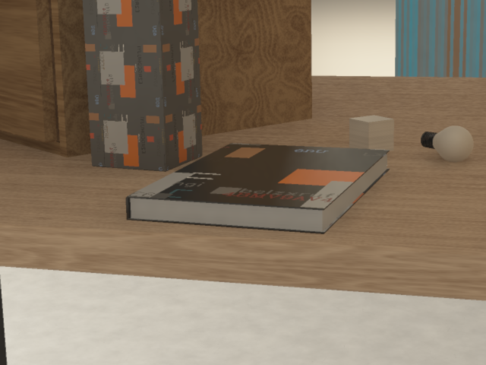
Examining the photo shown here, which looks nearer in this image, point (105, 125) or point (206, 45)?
point (105, 125)

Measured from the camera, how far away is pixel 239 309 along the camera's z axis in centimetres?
257.5

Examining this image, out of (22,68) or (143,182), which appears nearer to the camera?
(143,182)

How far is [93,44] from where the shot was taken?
2.738 feet

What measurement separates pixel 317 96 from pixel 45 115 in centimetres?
43.7

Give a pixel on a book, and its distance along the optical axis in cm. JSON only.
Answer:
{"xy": [263, 188], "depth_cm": 69.3}

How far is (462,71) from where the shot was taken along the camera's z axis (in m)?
5.667

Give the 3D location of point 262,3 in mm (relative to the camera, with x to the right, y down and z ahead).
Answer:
(19, -179, 1016)

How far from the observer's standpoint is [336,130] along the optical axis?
1008mm

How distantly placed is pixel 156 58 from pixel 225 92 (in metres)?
0.198

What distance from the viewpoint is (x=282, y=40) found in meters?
1.040

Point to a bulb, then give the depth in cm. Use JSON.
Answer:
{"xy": [449, 143], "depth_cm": 82.8}

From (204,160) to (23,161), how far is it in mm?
190

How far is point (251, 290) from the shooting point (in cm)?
271.9

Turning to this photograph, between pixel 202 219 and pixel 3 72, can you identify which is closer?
pixel 202 219

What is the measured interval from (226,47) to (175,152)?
19.0 cm

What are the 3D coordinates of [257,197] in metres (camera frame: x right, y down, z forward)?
(0.009, 0.010, 0.668)

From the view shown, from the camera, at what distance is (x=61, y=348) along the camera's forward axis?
2342mm

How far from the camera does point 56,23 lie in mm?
880
